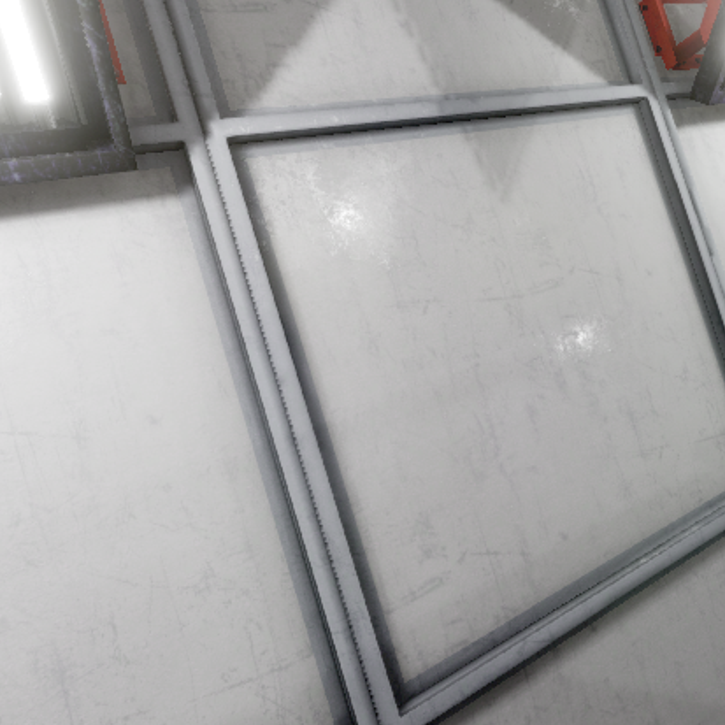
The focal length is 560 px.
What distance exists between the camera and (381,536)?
5.95 ft

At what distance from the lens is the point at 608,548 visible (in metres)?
2.07

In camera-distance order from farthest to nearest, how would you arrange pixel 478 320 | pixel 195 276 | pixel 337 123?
pixel 478 320 > pixel 337 123 > pixel 195 276

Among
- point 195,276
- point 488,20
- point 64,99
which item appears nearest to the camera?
point 64,99

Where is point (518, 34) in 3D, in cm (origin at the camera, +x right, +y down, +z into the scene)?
(66, -139, 222)

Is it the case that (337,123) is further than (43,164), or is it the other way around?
(337,123)

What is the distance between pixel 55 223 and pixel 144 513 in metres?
0.83

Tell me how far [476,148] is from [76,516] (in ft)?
5.81

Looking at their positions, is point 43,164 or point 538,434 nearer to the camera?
point 43,164

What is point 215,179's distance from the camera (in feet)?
5.66

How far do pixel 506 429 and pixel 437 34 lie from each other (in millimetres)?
1542

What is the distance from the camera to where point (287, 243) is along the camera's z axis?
182 cm

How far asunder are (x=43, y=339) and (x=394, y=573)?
121cm

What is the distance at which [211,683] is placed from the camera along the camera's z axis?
1.63 meters

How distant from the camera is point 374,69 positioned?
199 cm

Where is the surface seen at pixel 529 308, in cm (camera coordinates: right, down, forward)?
(65, -21, 208)

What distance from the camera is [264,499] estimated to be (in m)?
1.72

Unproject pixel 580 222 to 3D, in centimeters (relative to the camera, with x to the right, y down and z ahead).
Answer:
(91, -59, 221)

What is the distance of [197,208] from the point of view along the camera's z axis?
5.75 feet

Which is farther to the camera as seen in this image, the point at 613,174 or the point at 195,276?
the point at 613,174

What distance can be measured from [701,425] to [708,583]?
25.0 inches

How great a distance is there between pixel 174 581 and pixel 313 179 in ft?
4.17

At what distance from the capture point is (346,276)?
1.87 meters
